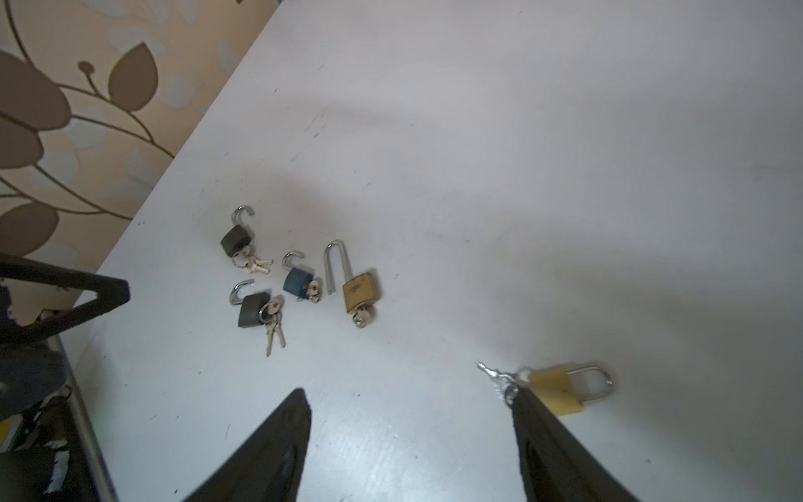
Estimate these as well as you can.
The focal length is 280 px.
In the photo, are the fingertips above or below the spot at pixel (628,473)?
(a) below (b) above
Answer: (b)
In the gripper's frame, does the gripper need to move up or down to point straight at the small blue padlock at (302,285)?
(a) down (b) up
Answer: (a)
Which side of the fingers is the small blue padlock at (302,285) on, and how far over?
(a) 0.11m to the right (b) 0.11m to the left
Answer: (b)
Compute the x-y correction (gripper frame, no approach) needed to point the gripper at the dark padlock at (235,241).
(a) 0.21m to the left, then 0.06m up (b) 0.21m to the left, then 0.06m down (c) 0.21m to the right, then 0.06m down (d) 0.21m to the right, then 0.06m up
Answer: (b)
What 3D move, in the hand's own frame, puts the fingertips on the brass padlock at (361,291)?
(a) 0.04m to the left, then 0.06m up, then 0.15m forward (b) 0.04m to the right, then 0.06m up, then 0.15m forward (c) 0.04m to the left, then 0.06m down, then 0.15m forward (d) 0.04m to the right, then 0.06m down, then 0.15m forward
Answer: (c)
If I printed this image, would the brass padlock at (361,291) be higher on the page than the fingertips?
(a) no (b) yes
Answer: (b)
